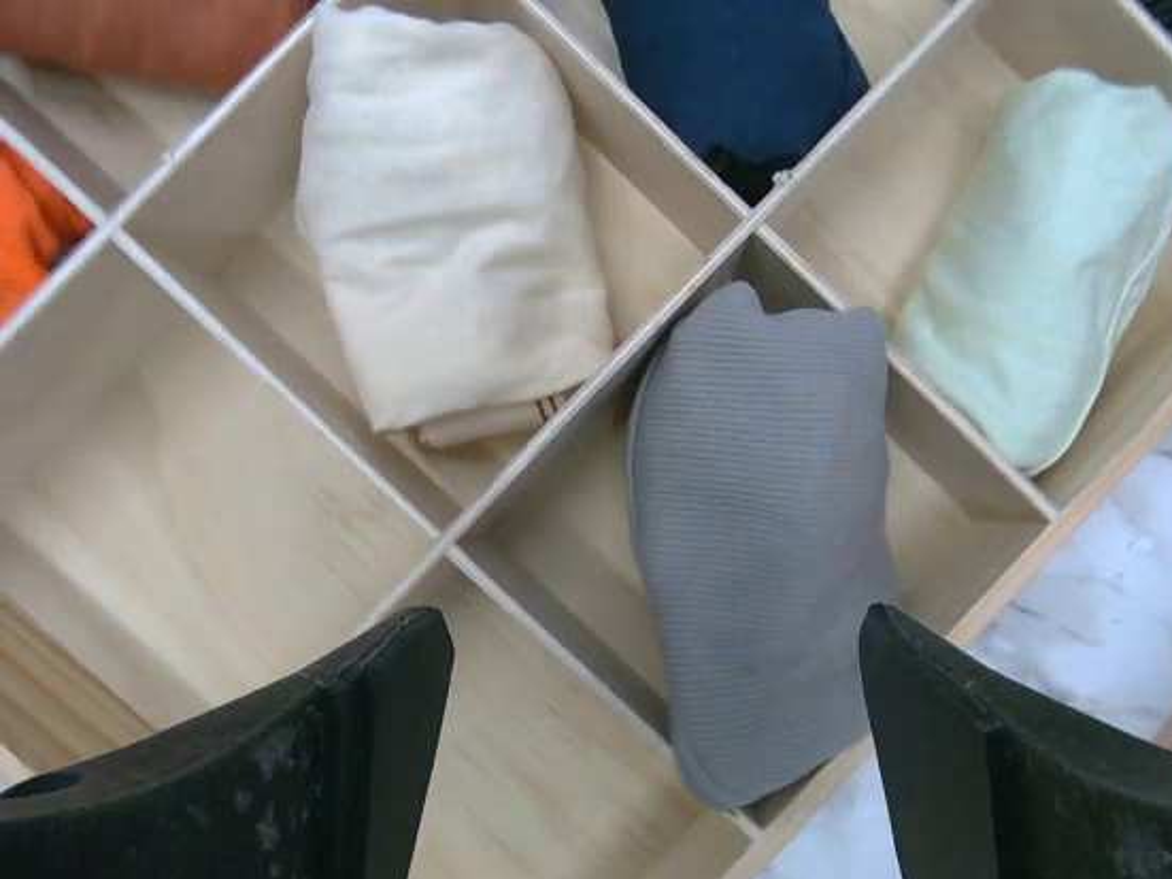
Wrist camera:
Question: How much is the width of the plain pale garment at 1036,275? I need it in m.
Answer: 0.059 m

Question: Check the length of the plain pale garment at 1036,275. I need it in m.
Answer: 0.092 m

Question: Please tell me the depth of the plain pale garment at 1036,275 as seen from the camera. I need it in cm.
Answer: 21.4 cm

